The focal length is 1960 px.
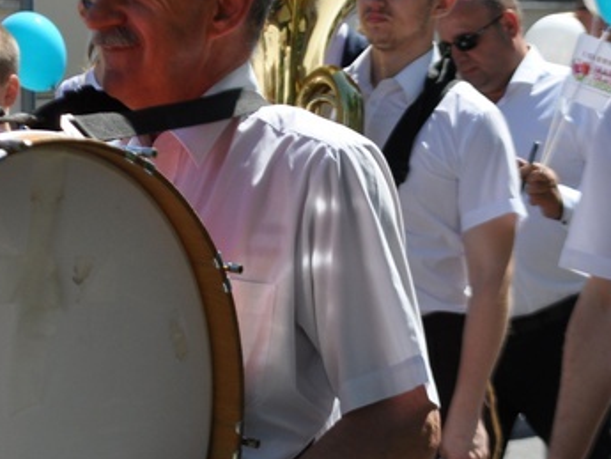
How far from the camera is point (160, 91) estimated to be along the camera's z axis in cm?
262

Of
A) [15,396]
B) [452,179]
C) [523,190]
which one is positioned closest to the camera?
[15,396]

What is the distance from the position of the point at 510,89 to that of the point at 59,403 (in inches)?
159

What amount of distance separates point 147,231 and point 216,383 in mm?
239

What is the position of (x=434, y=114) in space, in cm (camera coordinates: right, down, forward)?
(32, -28, 484)

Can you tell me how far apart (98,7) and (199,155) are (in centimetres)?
24

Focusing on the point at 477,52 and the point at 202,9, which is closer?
the point at 202,9

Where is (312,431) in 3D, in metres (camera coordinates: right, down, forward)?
(0.01, 0.27, 2.63)

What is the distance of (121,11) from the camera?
2.58m

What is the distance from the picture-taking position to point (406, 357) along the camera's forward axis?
2.53 meters

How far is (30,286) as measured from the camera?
7.45 feet

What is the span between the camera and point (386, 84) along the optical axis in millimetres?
4983

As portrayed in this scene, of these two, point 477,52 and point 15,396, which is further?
point 477,52

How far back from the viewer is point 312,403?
2632 millimetres

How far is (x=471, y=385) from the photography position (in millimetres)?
4481

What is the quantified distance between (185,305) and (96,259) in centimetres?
16

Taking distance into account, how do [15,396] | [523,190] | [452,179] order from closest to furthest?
[15,396], [452,179], [523,190]

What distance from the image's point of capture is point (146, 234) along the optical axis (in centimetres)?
240

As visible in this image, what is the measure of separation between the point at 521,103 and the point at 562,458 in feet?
8.35

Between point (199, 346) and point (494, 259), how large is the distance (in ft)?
7.21

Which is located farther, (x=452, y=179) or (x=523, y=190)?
(x=523, y=190)

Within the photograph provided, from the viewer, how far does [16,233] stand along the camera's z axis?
2.24 metres

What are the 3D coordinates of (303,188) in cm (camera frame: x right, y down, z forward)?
(0, -5, 256)
